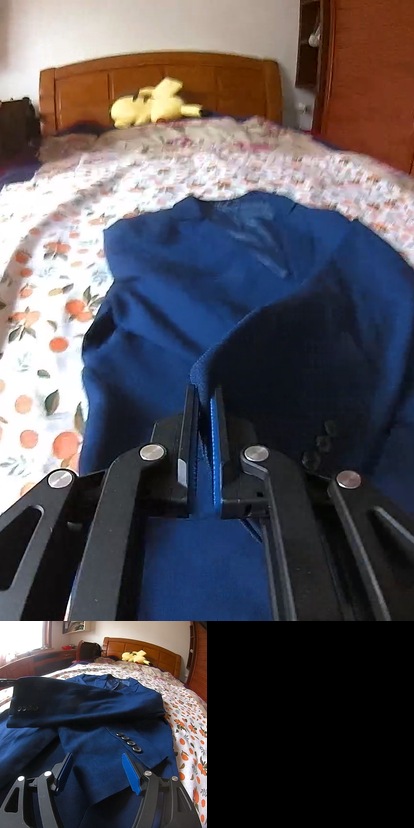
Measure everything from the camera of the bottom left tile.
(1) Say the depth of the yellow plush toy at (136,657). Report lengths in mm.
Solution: It's roughly 1235 millimetres from the lens.
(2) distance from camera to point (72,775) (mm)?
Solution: Roughly 110 millimetres.
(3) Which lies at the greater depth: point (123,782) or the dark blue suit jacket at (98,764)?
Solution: The dark blue suit jacket at (98,764), I'd say.
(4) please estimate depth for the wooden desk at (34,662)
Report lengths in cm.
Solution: The depth is 85.3 centimetres.
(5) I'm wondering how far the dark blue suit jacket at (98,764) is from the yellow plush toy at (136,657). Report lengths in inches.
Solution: About 65.7 inches apart.
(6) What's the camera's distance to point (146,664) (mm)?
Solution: Roughly 1214 millimetres from the viewpoint.
